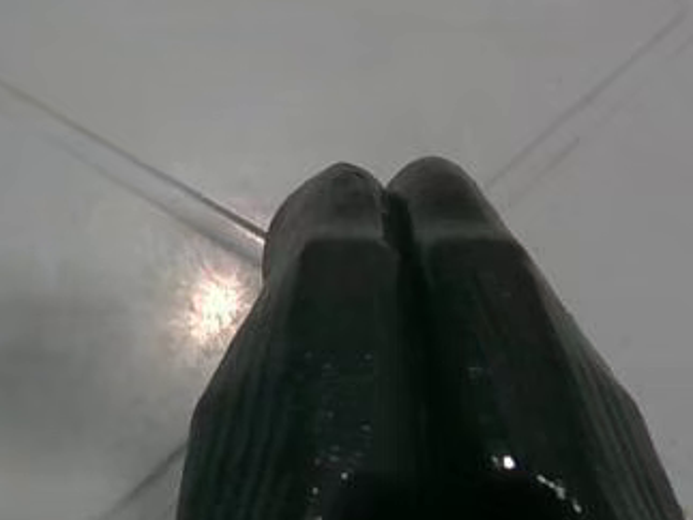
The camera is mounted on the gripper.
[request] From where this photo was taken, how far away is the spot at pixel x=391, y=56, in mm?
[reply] 158 millimeters
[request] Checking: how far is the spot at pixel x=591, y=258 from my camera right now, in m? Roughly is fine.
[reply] 0.13 meters
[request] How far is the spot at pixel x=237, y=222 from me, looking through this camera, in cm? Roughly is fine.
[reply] 13 centimeters
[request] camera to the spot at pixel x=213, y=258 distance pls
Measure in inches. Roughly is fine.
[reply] 5 inches
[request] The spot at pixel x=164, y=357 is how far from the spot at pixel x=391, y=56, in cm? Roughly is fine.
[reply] 7 centimeters
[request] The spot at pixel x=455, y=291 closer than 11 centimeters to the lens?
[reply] yes
